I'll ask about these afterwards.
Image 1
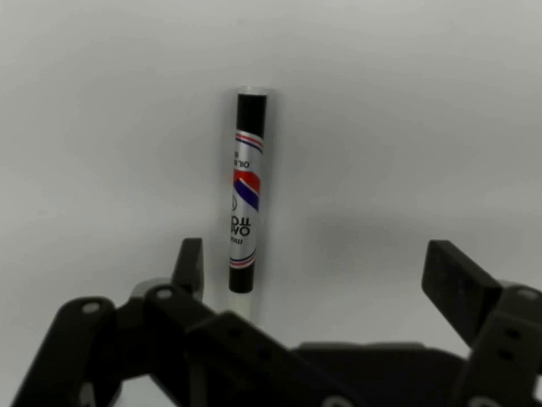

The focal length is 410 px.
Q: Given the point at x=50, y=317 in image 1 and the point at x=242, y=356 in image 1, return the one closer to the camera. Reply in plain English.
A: Comparing the point at x=50, y=317 in image 1 with the point at x=242, y=356 in image 1, the nearer to the camera is the point at x=242, y=356 in image 1.
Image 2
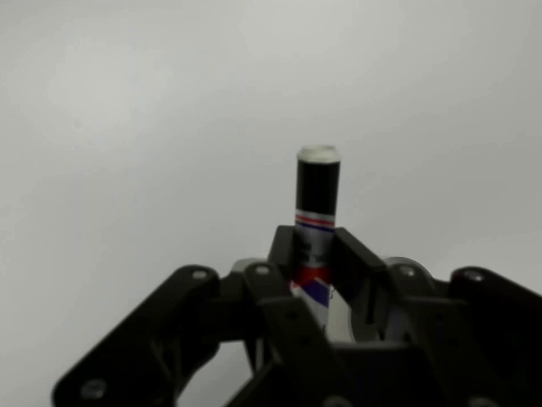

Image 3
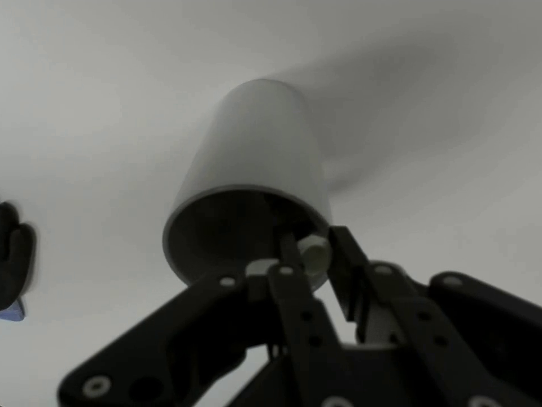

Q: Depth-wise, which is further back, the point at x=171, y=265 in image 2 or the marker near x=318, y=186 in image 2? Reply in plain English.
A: Between the point at x=171, y=265 in image 2 and the marker near x=318, y=186 in image 2, the greater distance from the camera belongs to the point at x=171, y=265 in image 2.
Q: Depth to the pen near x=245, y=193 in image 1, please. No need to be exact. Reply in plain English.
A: The pen near x=245, y=193 in image 1 appears at a camera distance of 23 centimeters.
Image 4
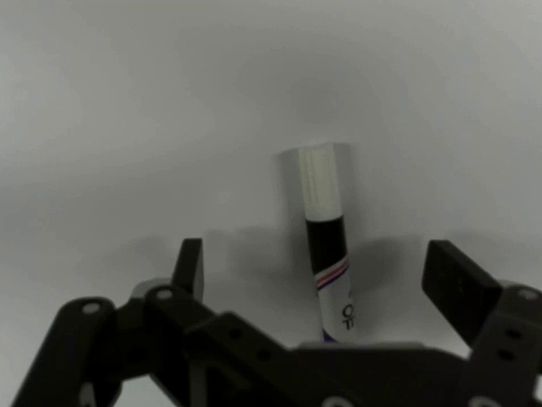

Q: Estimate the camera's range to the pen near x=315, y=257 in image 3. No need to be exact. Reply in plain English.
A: The pen near x=315, y=257 in image 3 appears at a camera distance of 17 centimeters.
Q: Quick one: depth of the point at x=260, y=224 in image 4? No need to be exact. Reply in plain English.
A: The distance from the camera to the point at x=260, y=224 in image 4 comes out to 18 centimeters.
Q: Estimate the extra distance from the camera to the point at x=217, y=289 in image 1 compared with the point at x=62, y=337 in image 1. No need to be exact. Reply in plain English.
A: Along the optical axis, the point at x=217, y=289 in image 1 is offset behind the point at x=62, y=337 in image 1 by 17 centimeters.
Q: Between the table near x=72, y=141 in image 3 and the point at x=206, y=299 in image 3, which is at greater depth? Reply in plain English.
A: Between the table near x=72, y=141 in image 3 and the point at x=206, y=299 in image 3, the greater distance from the camera belongs to the table near x=72, y=141 in image 3.
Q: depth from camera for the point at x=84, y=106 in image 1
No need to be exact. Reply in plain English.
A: The photo places the point at x=84, y=106 in image 1 at a depth of 23 centimeters.
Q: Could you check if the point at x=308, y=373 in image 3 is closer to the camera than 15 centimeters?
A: yes
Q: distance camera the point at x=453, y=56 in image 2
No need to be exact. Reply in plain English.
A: From the lens, the point at x=453, y=56 in image 2 is about 52 centimeters away.
